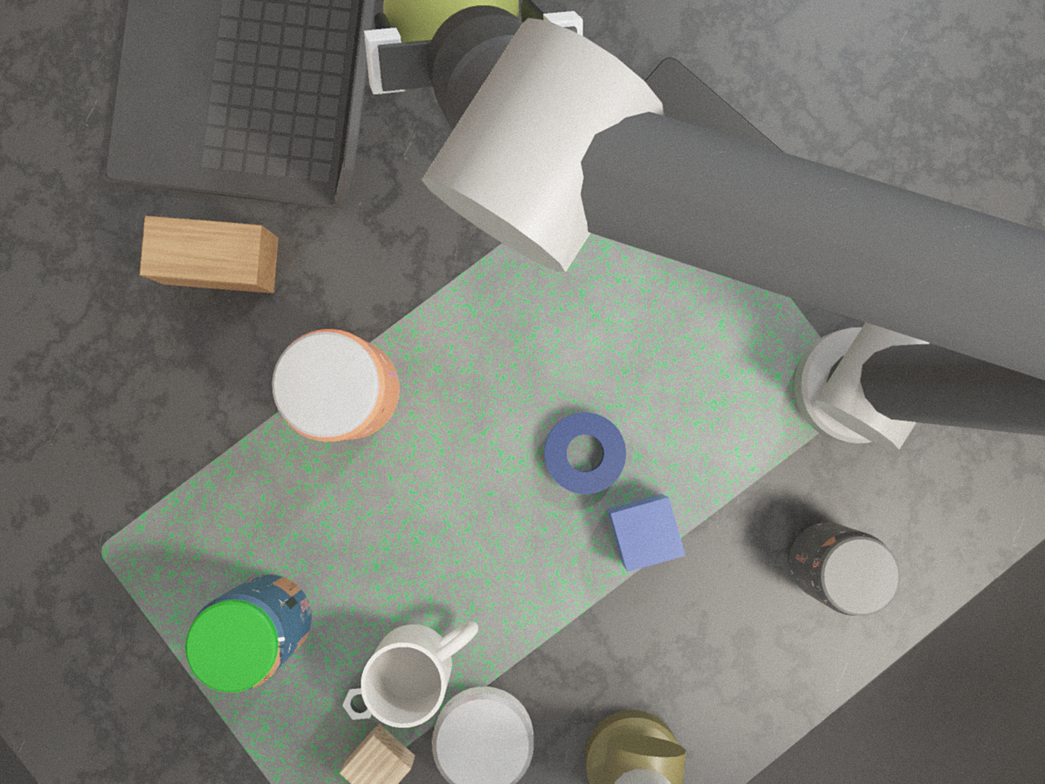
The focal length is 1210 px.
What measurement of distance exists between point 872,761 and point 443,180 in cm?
139.4

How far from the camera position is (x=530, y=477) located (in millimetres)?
1046

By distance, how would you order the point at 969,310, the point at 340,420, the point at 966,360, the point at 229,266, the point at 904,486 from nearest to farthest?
the point at 969,310
the point at 966,360
the point at 340,420
the point at 229,266
the point at 904,486

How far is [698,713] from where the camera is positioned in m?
1.043

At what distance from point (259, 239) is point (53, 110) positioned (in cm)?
24.2

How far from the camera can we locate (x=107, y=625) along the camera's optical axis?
104.5 cm

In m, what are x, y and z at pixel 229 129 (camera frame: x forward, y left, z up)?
(1.044, 0.253, 0.227)

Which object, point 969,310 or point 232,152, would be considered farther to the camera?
point 232,152

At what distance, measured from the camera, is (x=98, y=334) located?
3.450 ft

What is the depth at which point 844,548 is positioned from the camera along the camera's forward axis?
36.92 inches

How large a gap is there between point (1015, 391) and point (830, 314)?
0.388m

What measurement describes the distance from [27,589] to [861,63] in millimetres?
859

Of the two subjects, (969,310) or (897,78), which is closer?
(969,310)

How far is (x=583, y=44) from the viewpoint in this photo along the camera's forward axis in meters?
0.493

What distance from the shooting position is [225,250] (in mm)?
983

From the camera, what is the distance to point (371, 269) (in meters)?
1.053

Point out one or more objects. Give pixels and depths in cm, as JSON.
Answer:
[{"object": "block", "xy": [378, 760], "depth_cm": 99.9}]

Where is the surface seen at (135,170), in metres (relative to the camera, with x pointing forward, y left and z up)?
(1.043, 0.334, 0.191)
